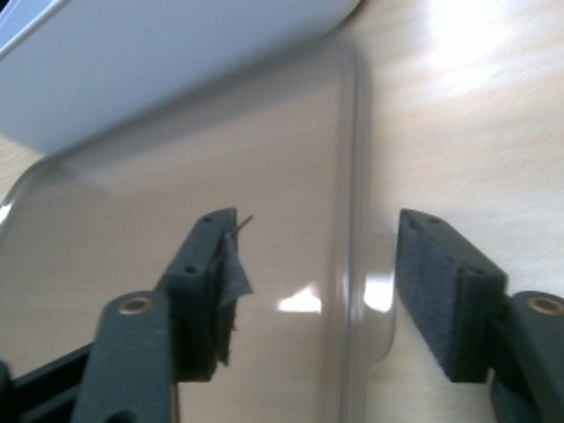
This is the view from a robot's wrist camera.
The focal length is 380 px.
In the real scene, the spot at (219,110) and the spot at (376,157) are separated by 11 centimeters, point to point.
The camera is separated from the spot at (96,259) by 21 centimeters.
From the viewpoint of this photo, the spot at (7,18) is 31 centimeters away.
